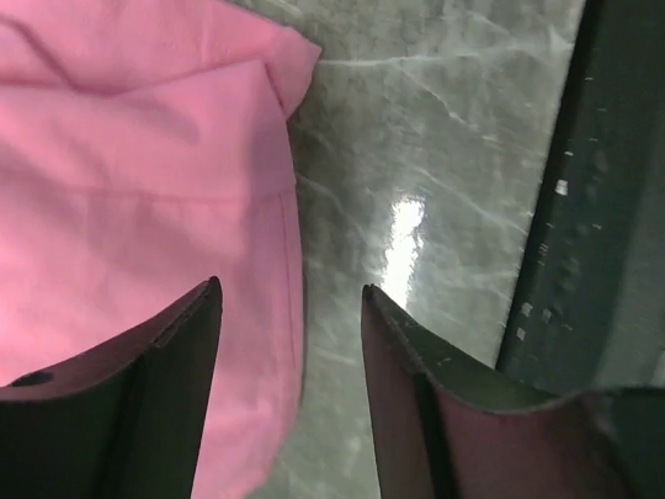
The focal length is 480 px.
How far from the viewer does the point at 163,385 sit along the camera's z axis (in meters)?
0.09

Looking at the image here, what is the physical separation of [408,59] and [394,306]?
105mm

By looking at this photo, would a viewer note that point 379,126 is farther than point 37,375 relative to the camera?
Yes

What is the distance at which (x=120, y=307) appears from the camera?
174 mm

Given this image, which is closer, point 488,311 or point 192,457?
point 192,457

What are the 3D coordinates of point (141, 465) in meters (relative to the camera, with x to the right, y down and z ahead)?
(-0.033, 0.037, 0.082)

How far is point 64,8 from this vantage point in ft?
0.56

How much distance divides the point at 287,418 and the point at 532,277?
0.12 metres

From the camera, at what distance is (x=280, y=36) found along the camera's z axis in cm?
17.5

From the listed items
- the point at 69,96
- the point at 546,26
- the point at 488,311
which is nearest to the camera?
the point at 69,96

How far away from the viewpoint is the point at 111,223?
168 millimetres

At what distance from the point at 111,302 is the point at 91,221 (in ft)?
0.10

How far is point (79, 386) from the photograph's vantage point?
68mm

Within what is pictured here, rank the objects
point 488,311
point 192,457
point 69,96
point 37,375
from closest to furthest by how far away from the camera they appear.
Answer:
1. point 37,375
2. point 192,457
3. point 69,96
4. point 488,311

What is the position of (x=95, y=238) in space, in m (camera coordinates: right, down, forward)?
(-0.084, -0.004, 0.167)

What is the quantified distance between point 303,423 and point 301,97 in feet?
0.46

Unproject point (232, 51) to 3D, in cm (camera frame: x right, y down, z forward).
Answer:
(-3.8, -7.4, 17.7)

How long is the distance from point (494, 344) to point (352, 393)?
2.57 inches

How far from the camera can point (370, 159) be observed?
0.19 metres

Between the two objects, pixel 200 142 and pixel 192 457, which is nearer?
pixel 192 457

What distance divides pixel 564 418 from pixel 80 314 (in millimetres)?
172

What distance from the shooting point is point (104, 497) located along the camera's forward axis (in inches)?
2.75

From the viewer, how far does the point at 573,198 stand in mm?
197
